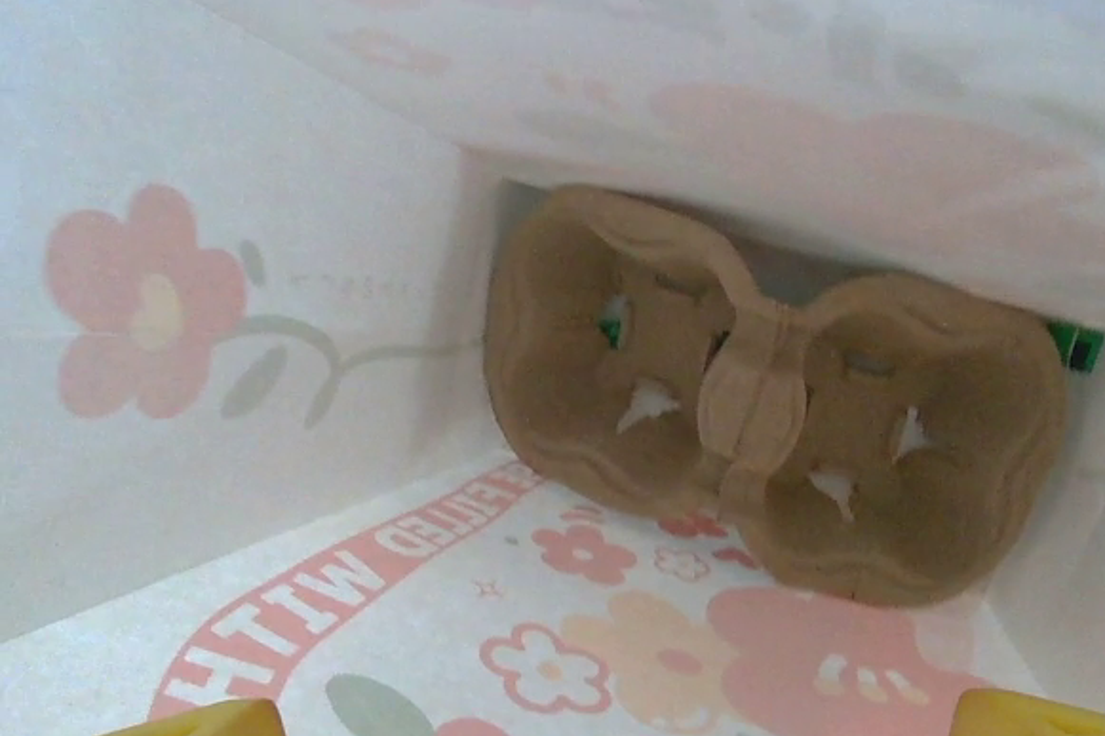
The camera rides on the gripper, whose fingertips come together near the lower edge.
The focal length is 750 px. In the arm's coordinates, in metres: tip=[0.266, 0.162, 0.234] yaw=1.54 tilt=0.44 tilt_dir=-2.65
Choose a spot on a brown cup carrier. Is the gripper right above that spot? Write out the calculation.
Brown cup carrier: pixel (872, 428)
Where the gripper would land: (722, 529)
Error right in the image ≈ 0.052 m
Error up in the image ≈ 0.031 m
Image right, in the arm's axes = (cos(yaw), sin(yaw)) = (cos(1.54), sin(1.54)) = (0.031, 1.000)
Image up, in the arm's axes = (-sin(yaw), cos(yaw)) = (-1.000, 0.031)
Move = error right × image right + error up × image up = 0.052 × (0.031, 1.000) + 0.031 × (-1.000, 0.031) = (-0.029, 0.053) m
Target = tip + move = (0.266, 0.162) + (-0.029, 0.053) = (0.237, 0.215) m
Length of the move = √((-0.029)² + 0.053²) = 0.060 m
Lined up (within 0.02 m)? 0.060 ≥ 0.02, so no
